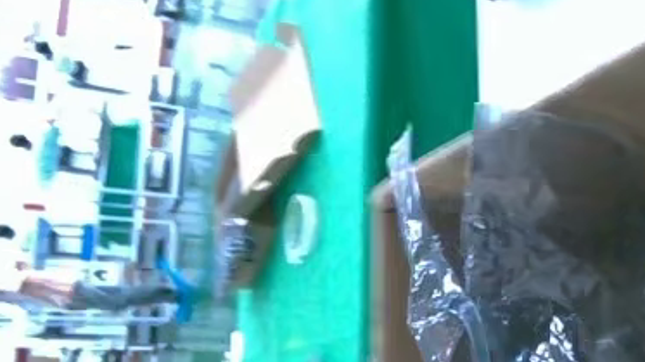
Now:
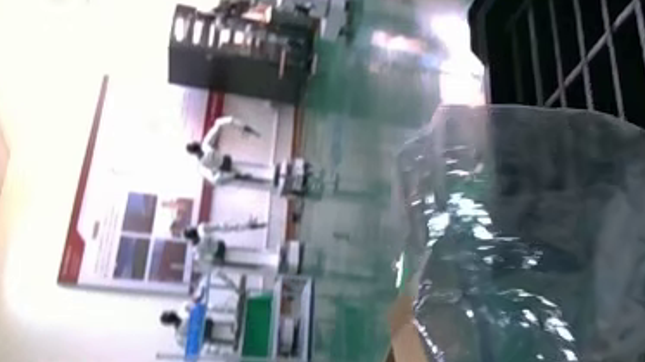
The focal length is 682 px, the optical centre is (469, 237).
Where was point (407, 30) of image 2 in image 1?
out of view
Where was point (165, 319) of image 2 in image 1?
[14, 142]
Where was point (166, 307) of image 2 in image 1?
[15, 130]
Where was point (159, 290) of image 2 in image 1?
[6, 107]
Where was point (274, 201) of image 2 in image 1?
[143, 21]
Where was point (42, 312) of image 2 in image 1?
out of view
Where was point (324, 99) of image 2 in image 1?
out of view
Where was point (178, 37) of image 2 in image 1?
out of view
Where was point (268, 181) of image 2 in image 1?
out of view
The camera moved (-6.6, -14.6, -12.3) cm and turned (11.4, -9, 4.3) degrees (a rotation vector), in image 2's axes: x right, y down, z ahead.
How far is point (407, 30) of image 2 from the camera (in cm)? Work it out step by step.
Match in image 1: out of view, so can't triangulate
Depth by eye ≈ 462.3 cm
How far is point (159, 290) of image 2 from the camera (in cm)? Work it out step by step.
Match in image 1: (6, 107)
Lens distortion: too large to triangulate
Depth by eye ≈ 737.3 cm
